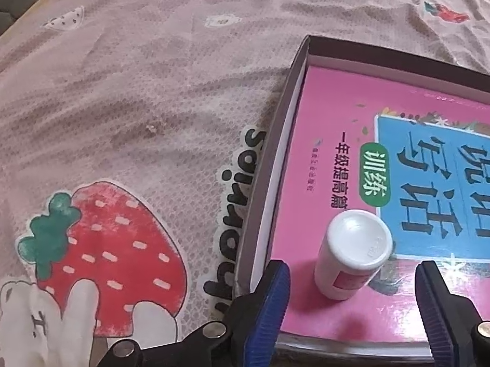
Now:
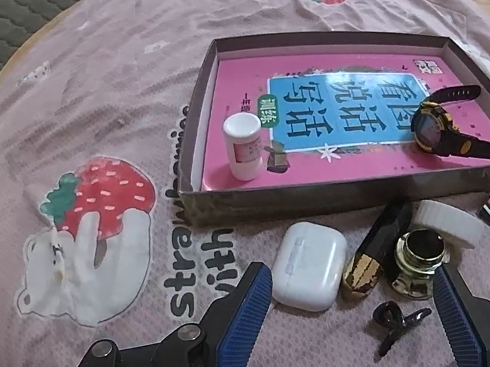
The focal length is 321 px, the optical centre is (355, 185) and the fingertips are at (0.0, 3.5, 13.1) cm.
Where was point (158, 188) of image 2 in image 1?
[192, 274]
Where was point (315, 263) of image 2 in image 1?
out of view
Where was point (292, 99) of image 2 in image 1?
[409, 161]
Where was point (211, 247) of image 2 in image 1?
out of view
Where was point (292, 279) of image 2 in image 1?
out of view
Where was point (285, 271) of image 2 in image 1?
out of view
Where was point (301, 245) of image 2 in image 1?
out of view
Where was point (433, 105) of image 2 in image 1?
out of view
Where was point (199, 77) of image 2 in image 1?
[281, 87]
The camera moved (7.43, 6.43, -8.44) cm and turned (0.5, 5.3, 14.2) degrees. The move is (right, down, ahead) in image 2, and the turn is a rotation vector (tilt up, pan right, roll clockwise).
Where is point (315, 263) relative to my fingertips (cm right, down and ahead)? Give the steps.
Same point in image 1: out of view, so can't triangulate
Estimated depth ≈ 19.7 cm
Right of the camera ≈ -2.5 cm
Down from the camera ≈ 5.0 cm
Offset = (right, down, depth) - fingertips = (-2.5, 5.0, 19.7) - (0.0, 3.5, 13.1) = (-2.5, 1.5, 6.6) cm
Would the fingertips close on that exact spot? no
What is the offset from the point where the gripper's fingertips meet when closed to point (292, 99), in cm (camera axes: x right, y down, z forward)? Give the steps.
Same point in image 1: (409, 161)
Lens distortion: small
With the camera's turn undone = (409, 161) rotated by (-0.5, -5.3, -14.2) degrees = (372, 155)
Disparity in x = 372 - 292 = 80 px
Pixels from centre = 372 - 355 = 17 px
Depth = (focal length × move right - pixels from centre × move ahead) / disparity = (321 × 7.43 - 17 × (-8.44)) / 80 = (2385.03 - (-143.48)) / 80 = 2528.51 / 80 = 31.6 cm
Right of the camera ≈ -6.4 cm
Down from the camera ≈ -8.8 cm
Offset = (right, down, depth) - fingertips = (-6.4, -8.8, 31.6) - (0.0, 3.5, 13.1) = (-6.4, -12.3, 18.5) cm
Would the fingertips close on that exact spot? no
